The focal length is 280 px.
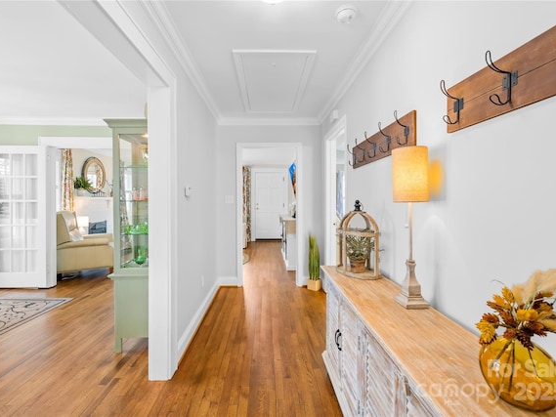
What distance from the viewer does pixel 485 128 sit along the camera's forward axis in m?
1.07

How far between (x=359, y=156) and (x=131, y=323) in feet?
7.66

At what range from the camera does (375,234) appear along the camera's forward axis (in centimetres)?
175

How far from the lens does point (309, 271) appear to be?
157 inches

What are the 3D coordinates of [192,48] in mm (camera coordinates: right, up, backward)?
(-684, 1273, -2220)

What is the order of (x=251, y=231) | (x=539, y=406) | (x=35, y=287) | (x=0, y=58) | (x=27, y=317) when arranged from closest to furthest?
(x=539, y=406)
(x=0, y=58)
(x=27, y=317)
(x=35, y=287)
(x=251, y=231)

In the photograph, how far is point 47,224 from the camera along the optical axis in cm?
406

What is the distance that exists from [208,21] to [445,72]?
1.51 m

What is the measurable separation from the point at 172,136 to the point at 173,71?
1.63 feet

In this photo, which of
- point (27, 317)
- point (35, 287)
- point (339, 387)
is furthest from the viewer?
point (35, 287)

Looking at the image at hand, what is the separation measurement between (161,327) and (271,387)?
848mm

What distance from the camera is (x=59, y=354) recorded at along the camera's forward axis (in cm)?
227

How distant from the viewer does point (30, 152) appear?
159 inches

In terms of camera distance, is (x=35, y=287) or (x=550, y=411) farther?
(x=35, y=287)

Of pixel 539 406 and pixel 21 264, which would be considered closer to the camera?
pixel 539 406

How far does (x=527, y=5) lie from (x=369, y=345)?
134 cm

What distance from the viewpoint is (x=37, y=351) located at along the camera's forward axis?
2.33 meters

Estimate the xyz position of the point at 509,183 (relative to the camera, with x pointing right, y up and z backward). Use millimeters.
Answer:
(781, 86, -953)

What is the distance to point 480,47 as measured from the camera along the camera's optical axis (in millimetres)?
1091

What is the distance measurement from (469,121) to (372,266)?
1.18m

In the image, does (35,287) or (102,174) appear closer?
(35,287)

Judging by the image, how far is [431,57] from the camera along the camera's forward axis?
140cm

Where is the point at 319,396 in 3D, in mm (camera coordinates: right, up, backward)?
(261, -1201, -1789)
